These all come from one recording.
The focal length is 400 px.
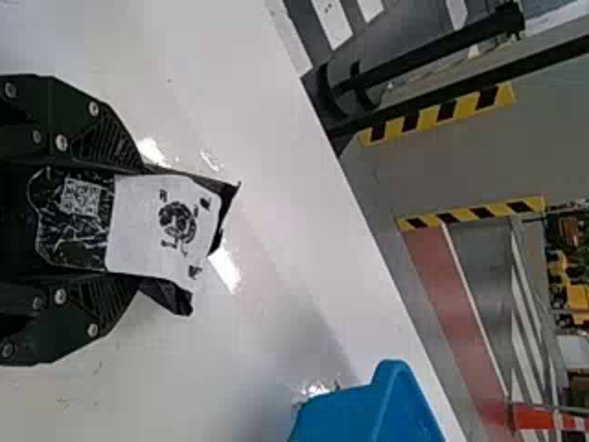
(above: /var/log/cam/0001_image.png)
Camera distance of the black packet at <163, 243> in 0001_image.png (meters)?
0.18
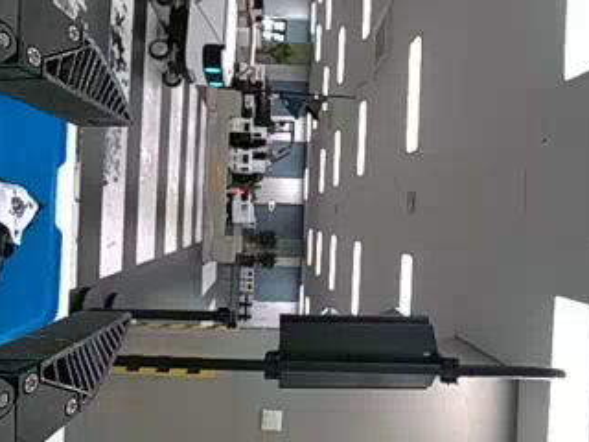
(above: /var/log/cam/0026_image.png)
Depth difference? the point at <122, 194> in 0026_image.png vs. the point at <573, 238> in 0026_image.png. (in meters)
0.73
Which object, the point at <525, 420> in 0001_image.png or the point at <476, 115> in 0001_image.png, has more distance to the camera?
point at <525, 420> in 0001_image.png
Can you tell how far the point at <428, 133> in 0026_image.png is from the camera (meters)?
4.21
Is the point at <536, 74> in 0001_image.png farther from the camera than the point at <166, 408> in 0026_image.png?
No.
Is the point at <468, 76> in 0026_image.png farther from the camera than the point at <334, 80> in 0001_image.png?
Yes.
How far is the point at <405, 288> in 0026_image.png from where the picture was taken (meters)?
4.58
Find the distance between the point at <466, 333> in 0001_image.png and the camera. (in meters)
3.51
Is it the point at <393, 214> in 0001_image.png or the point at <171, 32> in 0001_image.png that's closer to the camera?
point at <171, 32> in 0001_image.png
